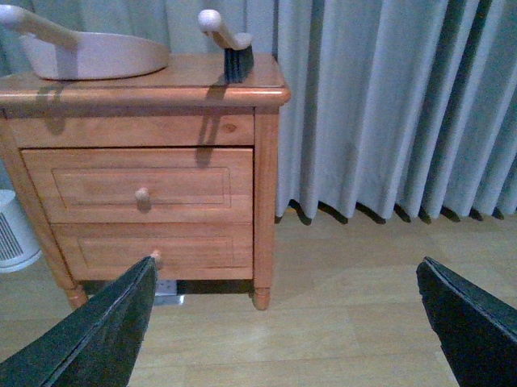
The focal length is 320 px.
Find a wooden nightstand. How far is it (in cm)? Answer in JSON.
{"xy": [132, 168], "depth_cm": 53.0}
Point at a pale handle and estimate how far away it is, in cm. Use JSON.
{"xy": [14, 18], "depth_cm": 37.4}
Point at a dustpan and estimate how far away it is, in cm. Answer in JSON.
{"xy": [61, 54], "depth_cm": 47.5}
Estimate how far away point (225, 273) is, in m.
0.654
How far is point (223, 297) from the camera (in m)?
0.773
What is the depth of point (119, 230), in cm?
59.2
